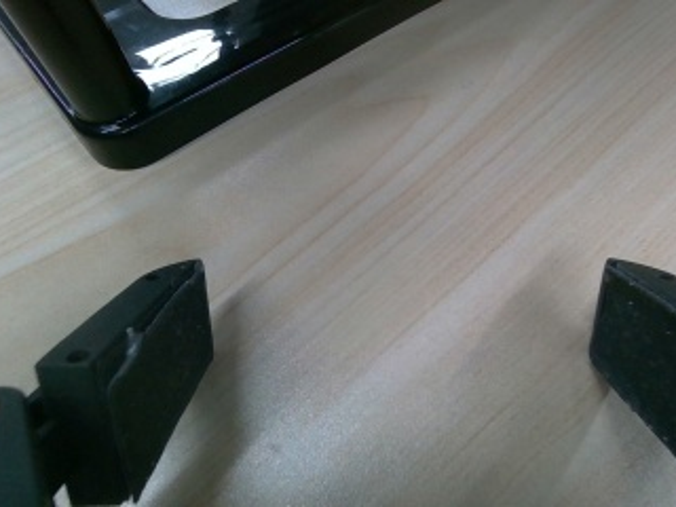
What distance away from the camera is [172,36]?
13.1 centimetres

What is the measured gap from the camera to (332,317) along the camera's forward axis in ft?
0.344

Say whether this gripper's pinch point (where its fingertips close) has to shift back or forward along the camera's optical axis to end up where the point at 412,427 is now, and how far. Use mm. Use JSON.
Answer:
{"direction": "back", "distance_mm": 18}

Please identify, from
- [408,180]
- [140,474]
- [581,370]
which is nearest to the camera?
[140,474]

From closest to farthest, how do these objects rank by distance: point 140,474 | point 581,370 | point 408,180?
point 140,474, point 581,370, point 408,180

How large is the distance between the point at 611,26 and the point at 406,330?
12.9 cm

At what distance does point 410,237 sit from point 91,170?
0.288 feet

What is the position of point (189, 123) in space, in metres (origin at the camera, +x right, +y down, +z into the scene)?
(-0.040, -0.035, 0.126)

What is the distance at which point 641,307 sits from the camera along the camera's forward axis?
2.89 inches

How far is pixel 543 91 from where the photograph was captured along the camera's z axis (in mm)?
136

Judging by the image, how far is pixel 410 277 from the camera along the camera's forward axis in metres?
0.109

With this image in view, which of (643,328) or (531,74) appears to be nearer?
(643,328)

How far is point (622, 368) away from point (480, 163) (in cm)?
6.5

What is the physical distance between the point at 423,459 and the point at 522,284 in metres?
0.046

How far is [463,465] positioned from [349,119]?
94 millimetres

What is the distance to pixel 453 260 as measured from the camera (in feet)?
0.363

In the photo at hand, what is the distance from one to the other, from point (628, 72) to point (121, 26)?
0.154m

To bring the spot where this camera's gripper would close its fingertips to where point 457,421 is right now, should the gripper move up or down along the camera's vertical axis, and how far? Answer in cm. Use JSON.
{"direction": "down", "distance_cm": 2.8}

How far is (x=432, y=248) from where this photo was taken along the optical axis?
0.112 meters

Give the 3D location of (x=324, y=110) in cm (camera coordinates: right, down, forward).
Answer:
(-0.4, -4.2, 13.4)

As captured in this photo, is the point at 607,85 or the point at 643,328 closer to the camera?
the point at 643,328

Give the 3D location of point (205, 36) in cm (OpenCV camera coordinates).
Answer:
(-3.8, -6.2, 13.2)

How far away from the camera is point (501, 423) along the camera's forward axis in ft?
0.307

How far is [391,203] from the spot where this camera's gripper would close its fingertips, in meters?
0.021

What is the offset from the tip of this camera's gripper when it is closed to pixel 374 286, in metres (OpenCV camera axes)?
(-0.006, 0.001, -0.004)

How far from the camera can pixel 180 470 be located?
0.300ft

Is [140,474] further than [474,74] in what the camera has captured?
No
